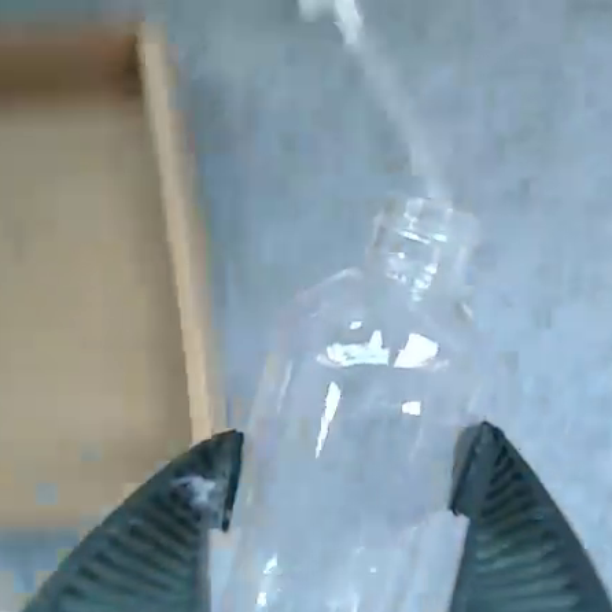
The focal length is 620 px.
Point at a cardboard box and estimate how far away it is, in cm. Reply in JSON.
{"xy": [48, 346], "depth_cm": 22.7}
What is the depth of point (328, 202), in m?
0.221
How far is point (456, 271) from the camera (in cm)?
22.2
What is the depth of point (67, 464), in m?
0.233
